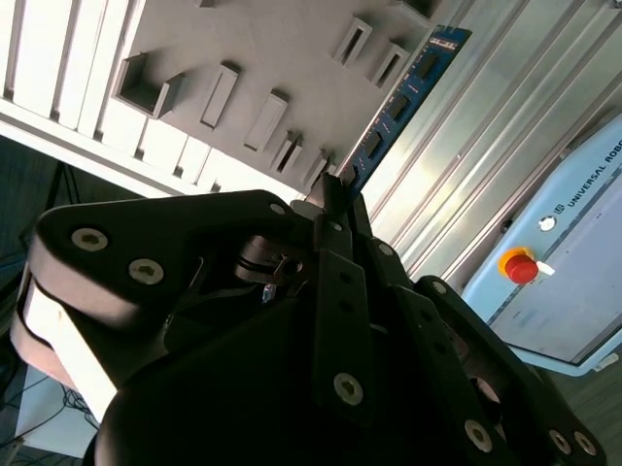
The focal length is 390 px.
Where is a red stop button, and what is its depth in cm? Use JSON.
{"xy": [521, 267], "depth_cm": 37.7}
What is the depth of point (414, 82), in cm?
14.3
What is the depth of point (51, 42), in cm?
32.1
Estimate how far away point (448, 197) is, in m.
0.399
